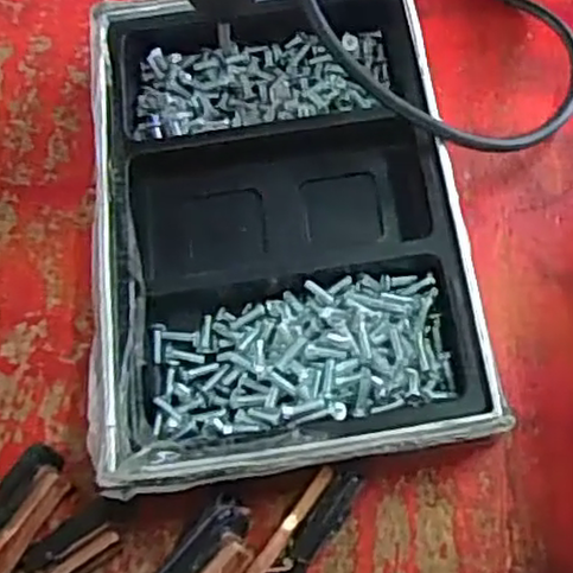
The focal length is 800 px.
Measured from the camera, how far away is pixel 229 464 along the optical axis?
30.3 centimetres

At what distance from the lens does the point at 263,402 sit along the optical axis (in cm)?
32.9

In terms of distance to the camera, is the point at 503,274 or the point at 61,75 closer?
the point at 503,274

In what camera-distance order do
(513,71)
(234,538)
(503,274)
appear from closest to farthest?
(234,538) < (503,274) < (513,71)

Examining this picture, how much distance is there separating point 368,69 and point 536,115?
8.7 centimetres

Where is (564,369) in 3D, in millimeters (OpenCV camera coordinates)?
(120, 36, 342)

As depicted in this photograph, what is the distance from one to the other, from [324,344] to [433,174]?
87 millimetres

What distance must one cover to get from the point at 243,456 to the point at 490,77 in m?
0.227

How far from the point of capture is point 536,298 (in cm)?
35.4

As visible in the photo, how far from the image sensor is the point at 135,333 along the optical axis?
333 millimetres

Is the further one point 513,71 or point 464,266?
point 513,71

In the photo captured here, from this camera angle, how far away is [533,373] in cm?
34.1

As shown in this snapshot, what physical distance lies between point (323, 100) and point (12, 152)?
0.518 ft

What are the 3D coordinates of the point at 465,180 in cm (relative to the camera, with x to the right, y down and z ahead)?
(8.7, -5.1, 37.7)

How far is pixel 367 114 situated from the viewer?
13.95 inches

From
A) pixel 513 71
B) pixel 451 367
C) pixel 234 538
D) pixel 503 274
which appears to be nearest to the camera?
pixel 234 538

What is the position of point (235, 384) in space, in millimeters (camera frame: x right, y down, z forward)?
(-21, 40, 340)

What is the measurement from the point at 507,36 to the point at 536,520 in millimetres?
241

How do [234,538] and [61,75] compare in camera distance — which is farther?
[61,75]

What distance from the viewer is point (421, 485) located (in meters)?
0.333

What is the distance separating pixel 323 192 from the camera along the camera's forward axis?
37.4cm

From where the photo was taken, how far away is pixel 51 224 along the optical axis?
389 millimetres

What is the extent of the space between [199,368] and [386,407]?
8.1 cm
